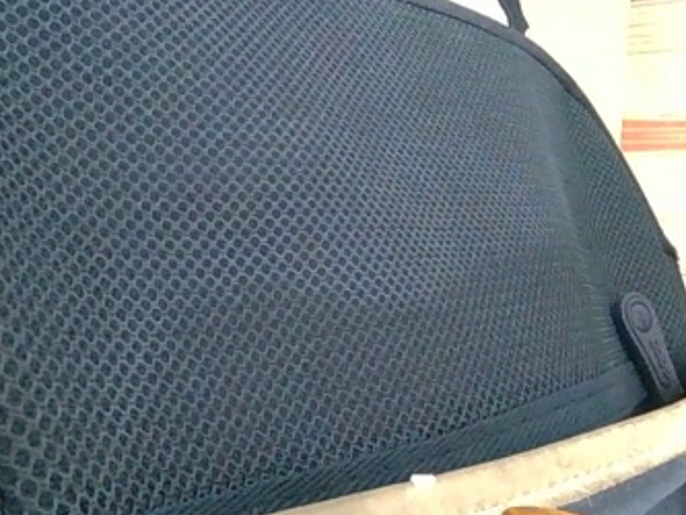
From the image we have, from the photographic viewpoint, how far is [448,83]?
6.38 inches

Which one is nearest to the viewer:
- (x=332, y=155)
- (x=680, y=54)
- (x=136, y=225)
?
(x=136, y=225)

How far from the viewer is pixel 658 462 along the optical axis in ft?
0.50

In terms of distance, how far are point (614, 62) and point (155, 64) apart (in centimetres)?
61.6

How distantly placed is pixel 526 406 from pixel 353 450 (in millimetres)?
43

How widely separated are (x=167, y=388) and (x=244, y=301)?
0.02m

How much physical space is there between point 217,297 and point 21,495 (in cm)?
3.4

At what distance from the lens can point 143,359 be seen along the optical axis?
85 millimetres

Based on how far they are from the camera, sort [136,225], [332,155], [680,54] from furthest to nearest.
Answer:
[680,54] → [332,155] → [136,225]

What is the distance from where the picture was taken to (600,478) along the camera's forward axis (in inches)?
5.39

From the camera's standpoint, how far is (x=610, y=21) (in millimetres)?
643

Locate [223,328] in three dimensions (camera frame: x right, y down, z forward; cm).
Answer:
(-1.4, 0.8, 9.5)

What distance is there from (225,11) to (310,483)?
66 mm

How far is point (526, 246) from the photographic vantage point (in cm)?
15.8

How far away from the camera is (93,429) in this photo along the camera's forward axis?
0.254 ft

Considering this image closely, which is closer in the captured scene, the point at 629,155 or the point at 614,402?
the point at 614,402

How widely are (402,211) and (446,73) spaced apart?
4.4 cm

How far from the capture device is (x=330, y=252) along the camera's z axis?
4.48 inches

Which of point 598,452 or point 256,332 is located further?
point 598,452

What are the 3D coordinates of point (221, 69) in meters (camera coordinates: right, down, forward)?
(-0.017, -0.026, 0.110)

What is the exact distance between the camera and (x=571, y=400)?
148 millimetres

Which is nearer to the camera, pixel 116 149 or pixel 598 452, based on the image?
pixel 116 149

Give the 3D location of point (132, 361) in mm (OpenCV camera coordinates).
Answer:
(-22, 11, 84)
